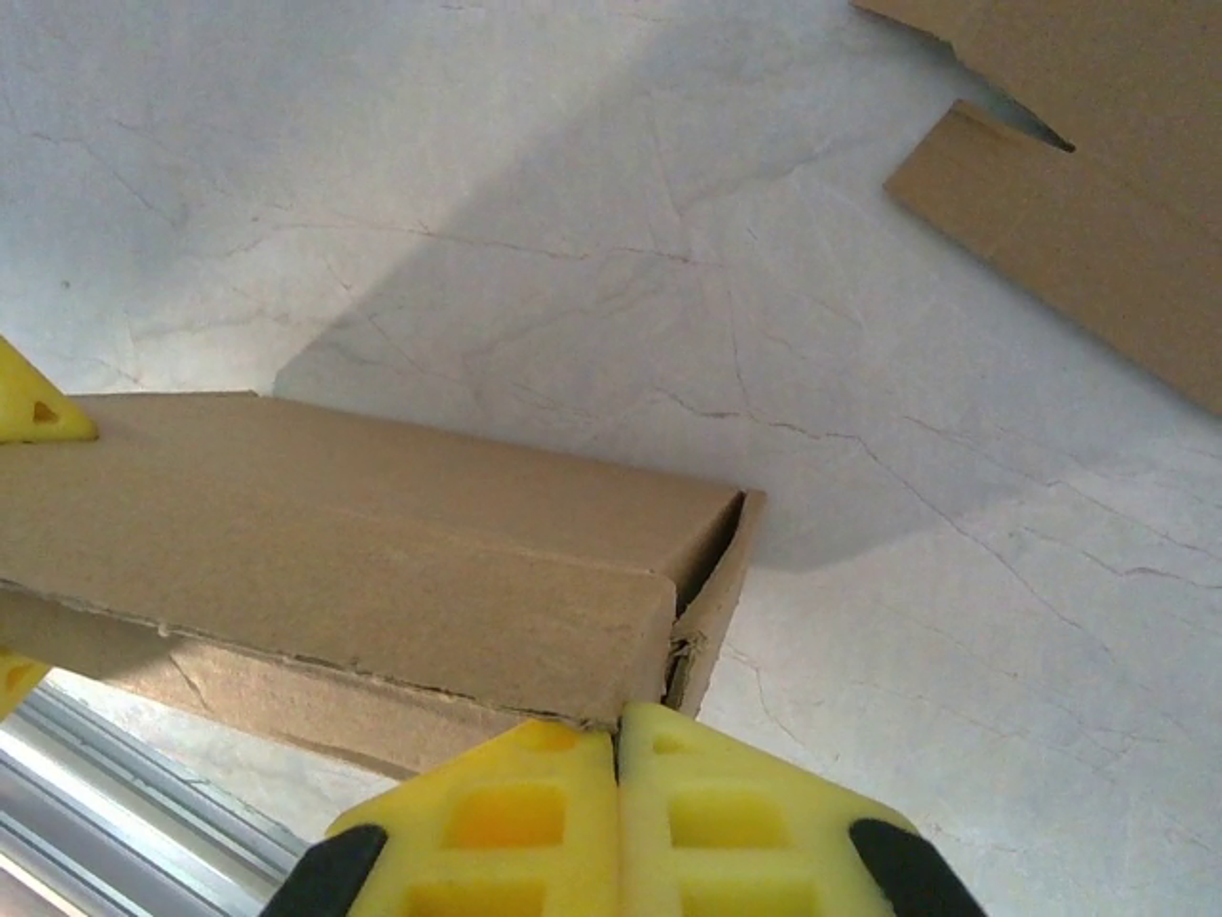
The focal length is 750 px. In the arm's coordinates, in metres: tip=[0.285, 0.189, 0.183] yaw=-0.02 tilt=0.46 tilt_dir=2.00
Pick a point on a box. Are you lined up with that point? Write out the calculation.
Box: at (367, 591)
Going straight down, the gripper lands at: (632, 708)
Offset right in the picture ≈ -0.038 m
Offset up in the picture ≈ 0.016 m
Picture right, in the arm's axes = (cos(yaw), sin(yaw)) = (cos(-0.02), sin(-0.02)) = (1.000, -0.020)
Picture up, in the arm's axes = (-sin(yaw), cos(yaw)) = (0.020, 1.000)
Move = offset right × picture right + offset up × picture up = -0.038 × (1.000, -0.020) + 0.016 × (0.020, 1.000) = (-0.038, 0.017) m
New position = tip + move = (0.285, 0.189) + (-0.038, 0.017) = (0.247, 0.206) m
Distance to move = √((-0.038)² + 0.017²) = 0.042 m
Lined up (within 0.02 m)? 0.042 ≥ 0.02, so no
